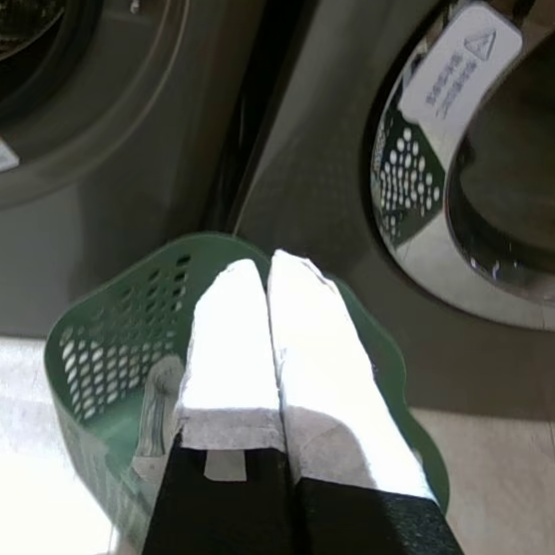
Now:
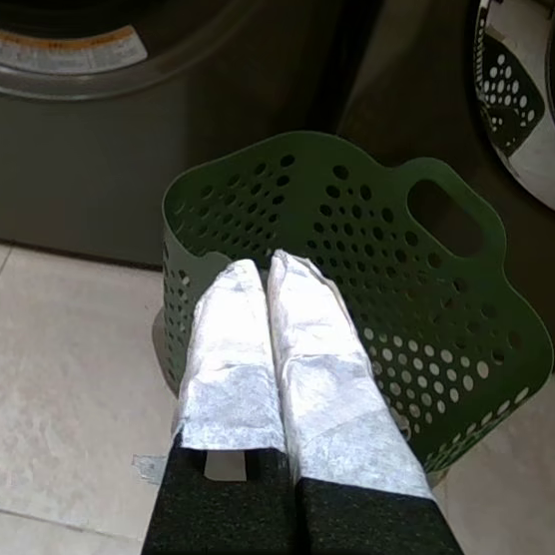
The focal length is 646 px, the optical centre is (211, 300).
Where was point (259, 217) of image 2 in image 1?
[159, 309]
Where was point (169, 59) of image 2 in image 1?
[46, 167]
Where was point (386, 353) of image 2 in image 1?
hidden
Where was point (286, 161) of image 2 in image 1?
[183, 260]
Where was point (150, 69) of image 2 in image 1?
[28, 177]
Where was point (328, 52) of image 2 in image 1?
[219, 159]
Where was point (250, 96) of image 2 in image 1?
[138, 201]
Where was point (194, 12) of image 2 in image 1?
[66, 124]
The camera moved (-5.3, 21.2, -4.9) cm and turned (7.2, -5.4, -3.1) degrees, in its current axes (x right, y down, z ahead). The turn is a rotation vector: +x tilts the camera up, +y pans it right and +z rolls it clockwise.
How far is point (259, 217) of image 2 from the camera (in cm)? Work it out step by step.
Match in image 1: (159, 309)
Lens distortion: small
With the camera's turn undone = (159, 309) rotated by (-7.2, 5.4, 3.1) degrees = (217, 389)
Disparity in y = 389 − 217 = 172 px
Pixels from centre = 389 − 300 = 89 px
Depth = (focal length × move down − pixels from centre × move ahead) / disparity = (646 × 21.2 − 89 × (-4.9)) / 172 = (13695.2 − (-436.1)) / 172 = 14131.3 / 172 = 82.2 cm
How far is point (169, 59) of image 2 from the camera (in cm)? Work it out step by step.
Match in image 1: (46, 167)
Lens distortion: small
With the camera's turn undone = (46, 167) rotated by (-7.2, 5.4, 3.1) degrees = (117, 245)
Disparity in y = 245 − 59 = 186 px
Pixels from centre = 245 − 300 = -55 px
Depth = (focal length × move down − pixels from centre × move ahead) / disparity = (646 × 21.2 − (-55) × (-4.9)) / 186 = (13695.2 − 269.5) / 186 = 13425.7 / 186 = 72.2 cm
